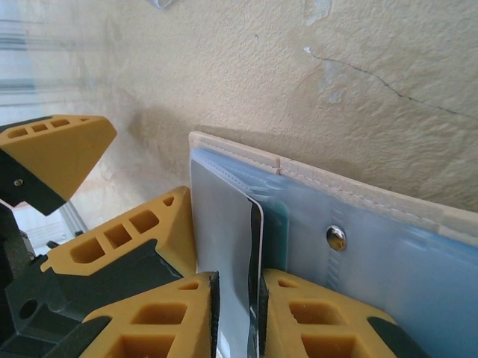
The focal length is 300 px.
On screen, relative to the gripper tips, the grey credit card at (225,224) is higher.
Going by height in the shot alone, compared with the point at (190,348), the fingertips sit higher.
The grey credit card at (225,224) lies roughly 24 mm from the fingertips.
